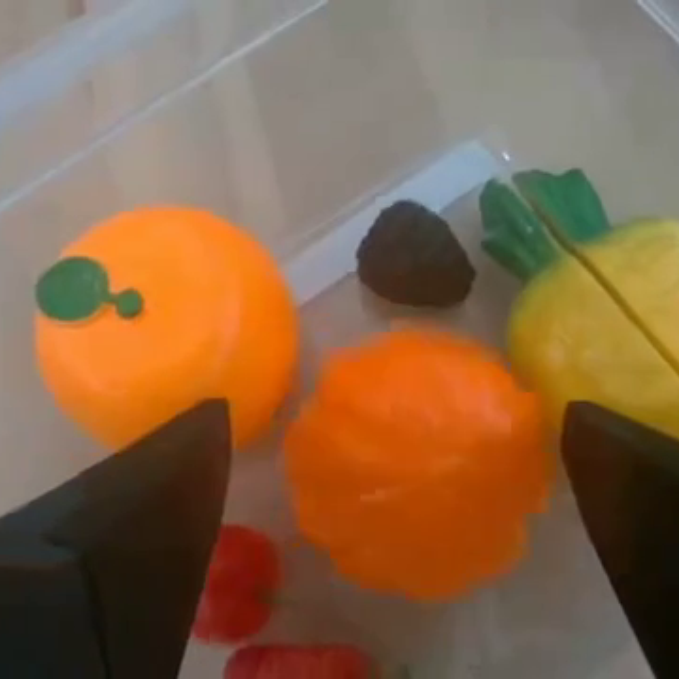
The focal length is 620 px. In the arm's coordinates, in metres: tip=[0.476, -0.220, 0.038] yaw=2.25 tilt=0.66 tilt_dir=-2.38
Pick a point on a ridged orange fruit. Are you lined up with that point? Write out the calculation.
Ridged orange fruit: at (415, 463)
Where the gripper would land, going straight down: (388, 439)
Gap right in the picture: about 0.005 m
Gap up in the picture: about -0.004 m
Picture right, in the arm's axes = (cos(yaw), sin(yaw)) = (cos(2.25), sin(2.25)) = (-0.628, 0.778)
Picture up, in the arm's axes = (-sin(yaw), cos(yaw)) = (-0.778, -0.628)
Move = gap right * picture right + gap up * picture up = 0.005 * (-0.628, 0.778) + (-0.004) * (-0.778, -0.628) = (0.000, 0.006) m
Target = tip + move = (0.476, -0.220) + (0.000, 0.006) = (0.476, -0.214) m
Length of the move = sqrt(0.000^2 + 0.006^2) = 0.006 m
Lined up (within 0.02 m)? 0.006 < 0.02, so yes
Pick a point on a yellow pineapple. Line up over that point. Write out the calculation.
Yellow pineapple: at (670, 329)
Where the gripper would land, going straight down: (388, 439)
Gap right in the picture: about 0.048 m
Gap up in the picture: about 0.019 m
Picture right, in the arm's axes = (cos(yaw), sin(yaw)) = (cos(2.25), sin(2.25)) = (-0.628, 0.778)
Picture up, in the arm's axes = (-sin(yaw), cos(yaw)) = (-0.778, -0.628)
Move = gap right * picture right + gap up * picture up = 0.048 * (-0.628, 0.778) + 0.019 * (-0.778, -0.628) = (-0.045, 0.025) m
Target = tip + move = (0.476, -0.220) + (-0.045, 0.025) = (0.431, -0.195) m
Length of the move = sqrt((-0.045)^2 + 0.025^2) = 0.051 m
Lined up to begin with (within 0.02 m)? 0.051 >= 0.02, so no
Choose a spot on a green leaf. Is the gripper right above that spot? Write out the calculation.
Green leaf: at (72, 289)
Where the gripper would land, going straight down: (388, 439)
Gap right in the picture: about -0.057 m
Gap up in the picture: about 0.025 m
Picture right, in the arm's axes = (cos(yaw), sin(yaw)) = (cos(2.25), sin(2.25)) = (-0.628, 0.778)
Picture up, in the arm's axes = (-sin(yaw), cos(yaw)) = (-0.778, -0.628)
Move = gap right * picture right + gap up * picture up = -0.057 * (-0.628, 0.778) + 0.025 * (-0.778, -0.628) = (0.016, -0.060) m
Target = tip + move = (0.476, -0.220) + (0.016, -0.060) = (0.492, -0.280) m
Length of the move = sqrt(0.016^2 + (-0.060)^2) = 0.062 m
Lined up (within 0.02 m)? 0.062 >= 0.02, so no
